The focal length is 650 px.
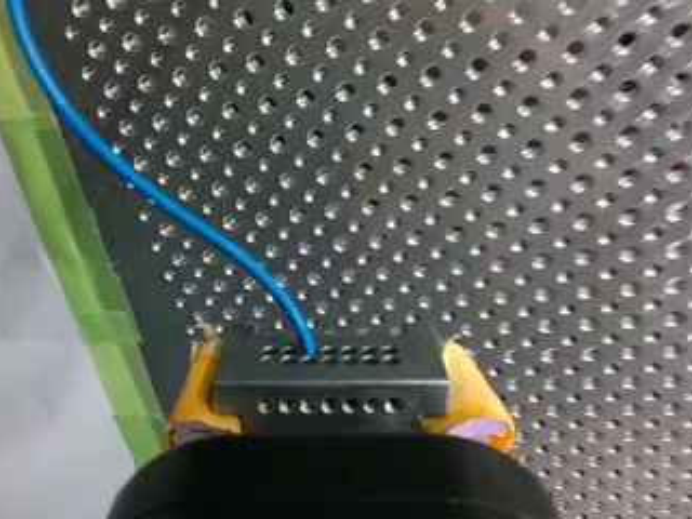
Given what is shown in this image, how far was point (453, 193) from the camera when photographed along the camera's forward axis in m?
0.33

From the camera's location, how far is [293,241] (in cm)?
35.6

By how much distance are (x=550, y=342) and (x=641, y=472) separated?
0.11 metres

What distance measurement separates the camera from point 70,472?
0.51 metres

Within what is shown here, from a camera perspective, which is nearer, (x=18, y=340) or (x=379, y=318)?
(x=379, y=318)

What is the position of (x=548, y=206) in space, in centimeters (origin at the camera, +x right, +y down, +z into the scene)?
(9.7, -2.5, 31.8)

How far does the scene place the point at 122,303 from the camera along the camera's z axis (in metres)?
0.40

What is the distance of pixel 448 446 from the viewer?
0.08 metres

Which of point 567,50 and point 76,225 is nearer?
point 567,50

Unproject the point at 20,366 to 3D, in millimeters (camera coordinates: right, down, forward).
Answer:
(-235, 77, 461)

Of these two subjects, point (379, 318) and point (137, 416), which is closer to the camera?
point (379, 318)

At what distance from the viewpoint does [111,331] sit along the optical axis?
41.9 centimetres

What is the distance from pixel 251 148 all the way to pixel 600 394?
0.767 feet

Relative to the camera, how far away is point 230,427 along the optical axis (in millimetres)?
112

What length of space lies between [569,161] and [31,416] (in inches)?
16.63

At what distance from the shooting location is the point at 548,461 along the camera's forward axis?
0.40 meters

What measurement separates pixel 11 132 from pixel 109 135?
60 mm

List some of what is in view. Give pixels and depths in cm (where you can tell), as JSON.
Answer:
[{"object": "dark connector block", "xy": [334, 383], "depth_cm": 11.2}, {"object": "blue cable", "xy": [161, 200]}, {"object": "perforated table", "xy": [530, 195], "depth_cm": 31.7}]
